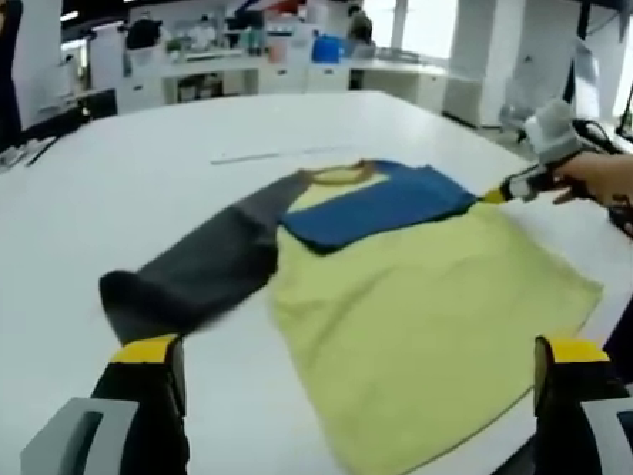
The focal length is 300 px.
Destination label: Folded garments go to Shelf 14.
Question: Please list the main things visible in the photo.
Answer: Shirt, table, gripper jaws, hand-held gripper, hand, cabinets

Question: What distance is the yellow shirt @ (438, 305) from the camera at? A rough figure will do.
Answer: 27 centimetres

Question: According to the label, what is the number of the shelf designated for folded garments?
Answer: The designated shelf is number 14.

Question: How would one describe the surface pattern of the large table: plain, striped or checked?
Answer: Plain

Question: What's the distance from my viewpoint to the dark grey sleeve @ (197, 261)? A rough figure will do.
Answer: 31 centimetres

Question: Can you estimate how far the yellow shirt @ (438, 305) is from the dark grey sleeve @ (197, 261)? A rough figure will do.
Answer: 25 centimetres

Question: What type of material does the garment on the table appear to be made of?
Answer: Fabric

